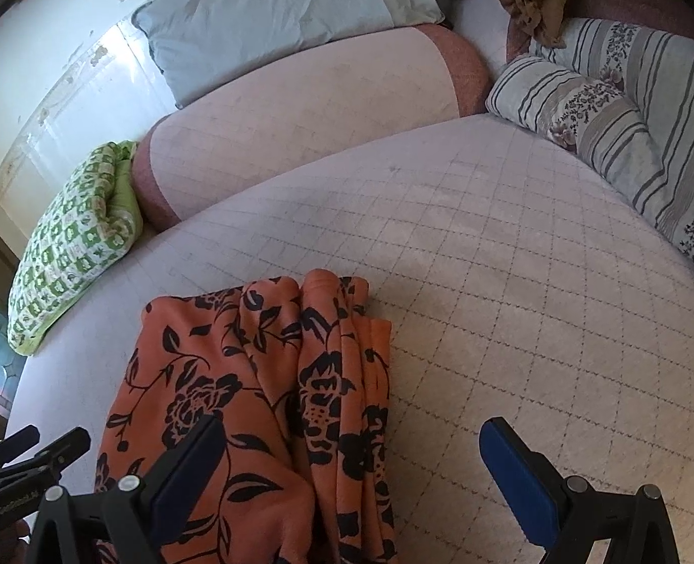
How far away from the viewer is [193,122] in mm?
534

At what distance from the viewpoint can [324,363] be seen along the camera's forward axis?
180 mm

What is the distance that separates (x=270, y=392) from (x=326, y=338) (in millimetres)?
46

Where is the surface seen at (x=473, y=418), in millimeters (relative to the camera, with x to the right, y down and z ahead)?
(81, 84, 168)

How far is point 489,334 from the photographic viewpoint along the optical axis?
206 mm

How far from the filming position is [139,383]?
206 mm

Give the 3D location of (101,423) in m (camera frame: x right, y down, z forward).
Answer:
(-0.305, 0.160, 0.259)

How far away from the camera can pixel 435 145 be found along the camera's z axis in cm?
44.7

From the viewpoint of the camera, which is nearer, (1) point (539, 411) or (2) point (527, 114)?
(1) point (539, 411)

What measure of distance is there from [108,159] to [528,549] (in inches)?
38.55

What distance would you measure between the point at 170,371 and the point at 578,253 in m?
0.373

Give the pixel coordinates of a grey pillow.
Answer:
[271, 15]

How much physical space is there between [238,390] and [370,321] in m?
0.099

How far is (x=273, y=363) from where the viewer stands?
189 millimetres

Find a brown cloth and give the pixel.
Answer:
[535,0]

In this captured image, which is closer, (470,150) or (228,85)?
(470,150)

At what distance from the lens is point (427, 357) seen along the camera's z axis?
21.0cm

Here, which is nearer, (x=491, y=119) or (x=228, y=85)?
(x=491, y=119)

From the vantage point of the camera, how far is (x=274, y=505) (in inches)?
4.45
